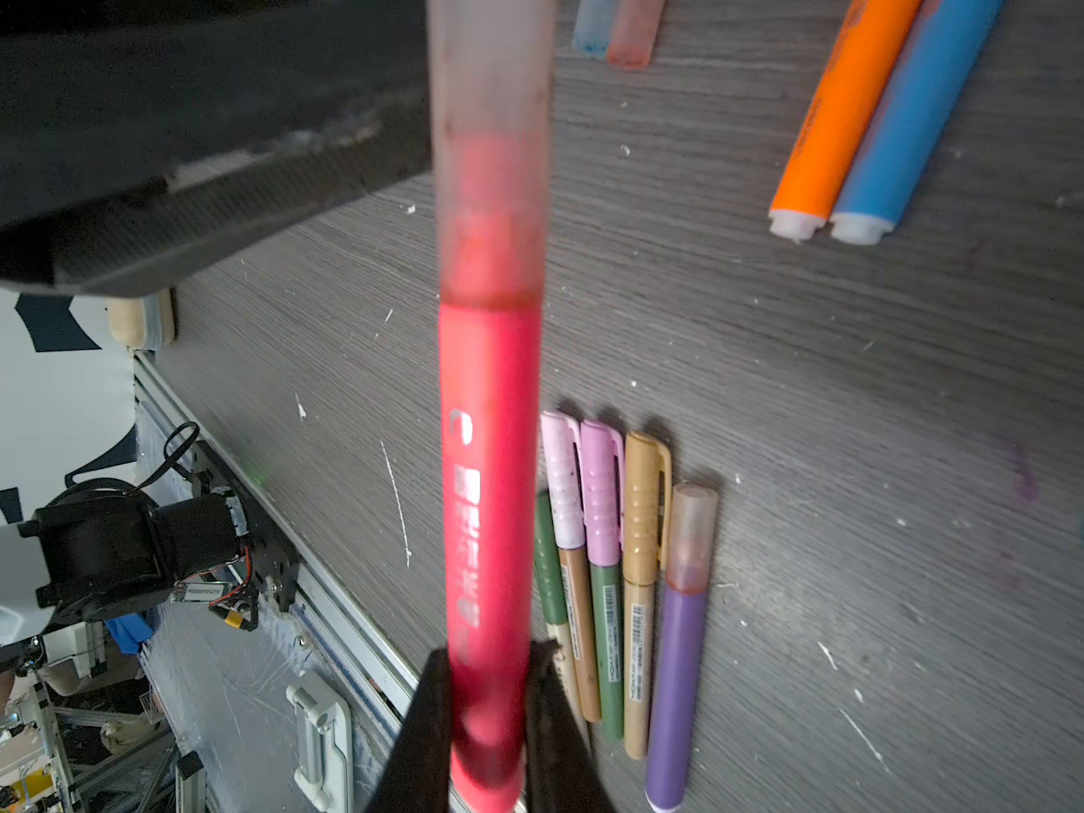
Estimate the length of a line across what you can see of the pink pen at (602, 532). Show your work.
Actual size ≈ 13.4 cm
Opposite edges: (602, 423), (602, 730)
Size in the image = 730 - 423 = 307 px
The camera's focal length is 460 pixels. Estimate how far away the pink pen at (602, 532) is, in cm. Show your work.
Depth = focal length · actual size / size in the image = 460 · 13.4 / 307 = 20.1 cm
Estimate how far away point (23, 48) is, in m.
0.047
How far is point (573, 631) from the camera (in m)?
0.208
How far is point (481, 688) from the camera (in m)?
0.077
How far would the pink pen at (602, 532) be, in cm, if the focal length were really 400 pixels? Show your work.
Depth = focal length · actual size / size in the image = 400 · 13.4 / 307 = 17.5 cm
